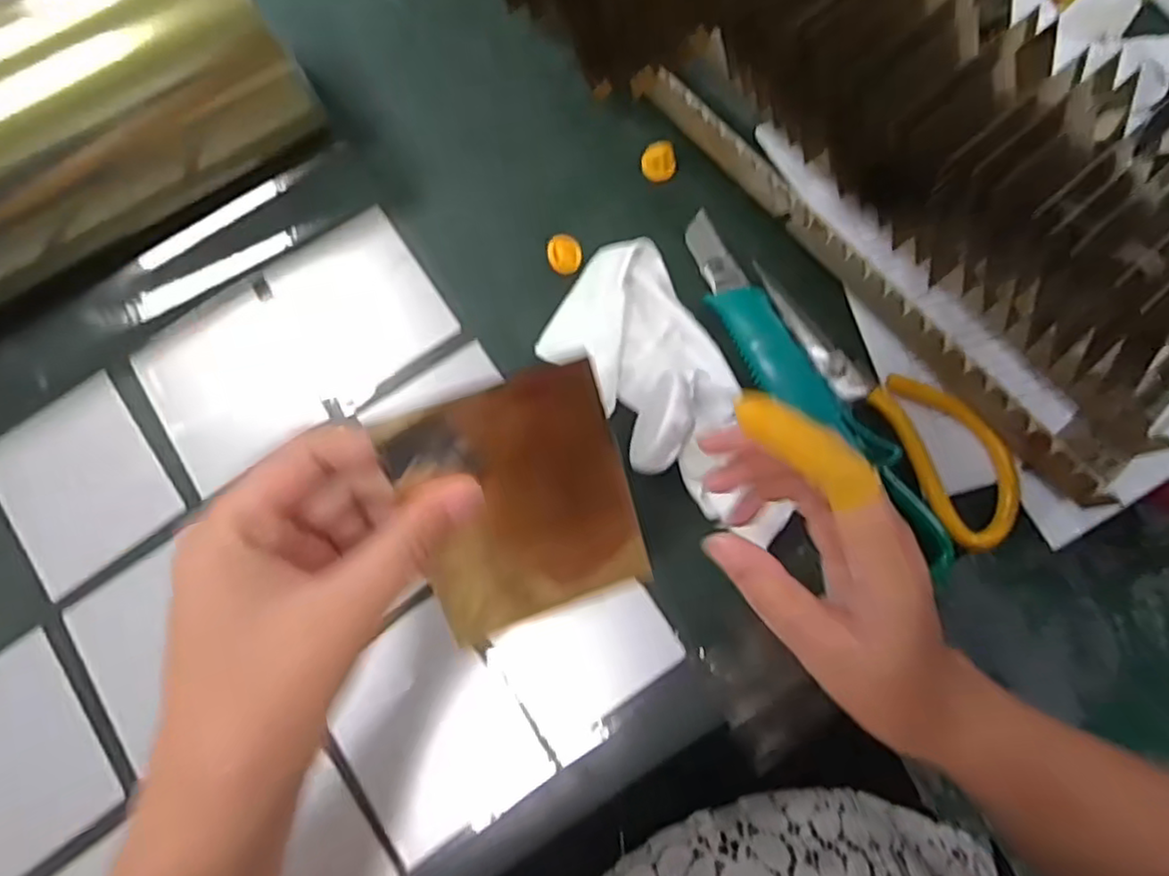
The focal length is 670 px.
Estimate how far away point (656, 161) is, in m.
0.40
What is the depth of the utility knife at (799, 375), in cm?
36.4
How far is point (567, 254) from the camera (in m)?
0.39
